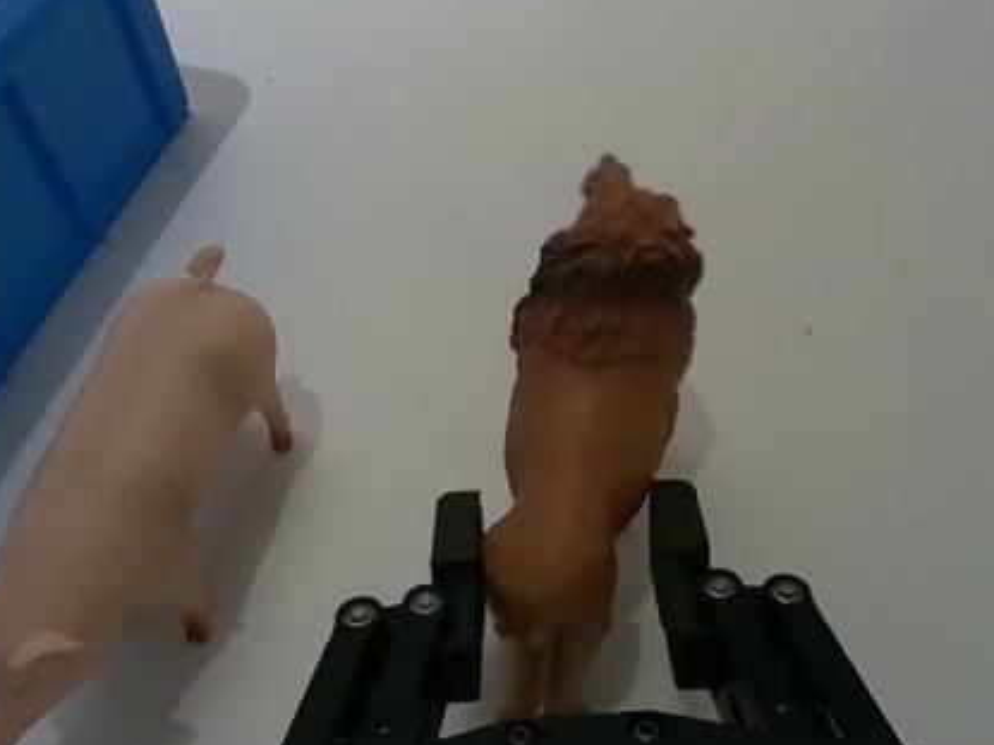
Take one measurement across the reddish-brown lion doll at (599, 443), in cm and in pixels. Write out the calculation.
Actual size: about 2.8 cm
Opposite edges: (508, 423), (662, 458)
Size in the image = sqrt((662 - 508)^2 + (458 - 423)^2) = 158 px
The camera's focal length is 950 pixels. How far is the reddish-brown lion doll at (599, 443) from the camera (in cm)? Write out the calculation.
Distance from the camera = focal length * actual size / size in the image = 950 * 2.8 / 158 = 16.8 cm
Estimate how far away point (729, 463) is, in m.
0.211
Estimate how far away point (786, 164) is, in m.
0.274
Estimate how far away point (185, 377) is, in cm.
17.2
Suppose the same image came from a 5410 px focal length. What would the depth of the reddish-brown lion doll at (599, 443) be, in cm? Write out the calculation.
Distance from the camera = focal length * actual size / size in the image = 5410 * 2.8 / 158 = 95.9 cm
